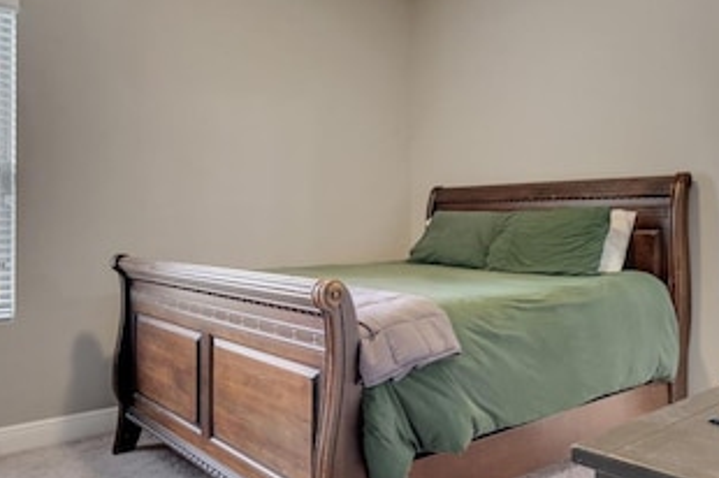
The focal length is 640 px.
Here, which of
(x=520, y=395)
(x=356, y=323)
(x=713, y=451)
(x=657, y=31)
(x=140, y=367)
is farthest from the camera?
(x=657, y=31)

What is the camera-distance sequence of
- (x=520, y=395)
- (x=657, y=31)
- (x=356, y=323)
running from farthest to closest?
(x=657, y=31) → (x=520, y=395) → (x=356, y=323)

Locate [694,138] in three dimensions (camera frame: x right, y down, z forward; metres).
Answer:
(1.59, -0.48, 3.24)

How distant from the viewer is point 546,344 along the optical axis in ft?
7.70

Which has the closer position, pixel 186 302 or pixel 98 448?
pixel 186 302

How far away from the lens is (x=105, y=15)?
3.04 meters

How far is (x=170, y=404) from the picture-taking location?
2.48 meters

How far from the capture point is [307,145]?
154 inches

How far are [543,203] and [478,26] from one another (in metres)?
1.24

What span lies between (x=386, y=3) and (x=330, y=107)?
36.0 inches

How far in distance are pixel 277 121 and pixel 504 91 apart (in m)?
1.39

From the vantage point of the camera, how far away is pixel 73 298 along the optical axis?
2.95 metres

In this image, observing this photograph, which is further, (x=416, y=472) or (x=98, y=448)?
(x=98, y=448)

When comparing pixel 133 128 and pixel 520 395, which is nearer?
pixel 520 395

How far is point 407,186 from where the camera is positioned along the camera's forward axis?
4558 millimetres

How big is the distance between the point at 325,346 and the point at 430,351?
322 mm

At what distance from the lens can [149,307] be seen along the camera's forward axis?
263 centimetres

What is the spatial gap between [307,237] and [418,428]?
7.34ft

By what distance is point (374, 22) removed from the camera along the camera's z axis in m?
4.31

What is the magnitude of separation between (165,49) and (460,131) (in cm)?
193

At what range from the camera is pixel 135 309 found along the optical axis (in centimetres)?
275

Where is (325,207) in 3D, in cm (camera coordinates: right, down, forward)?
(-23, -20, 403)

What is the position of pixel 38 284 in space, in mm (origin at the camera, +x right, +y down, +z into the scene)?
(-1498, 210, 2834)
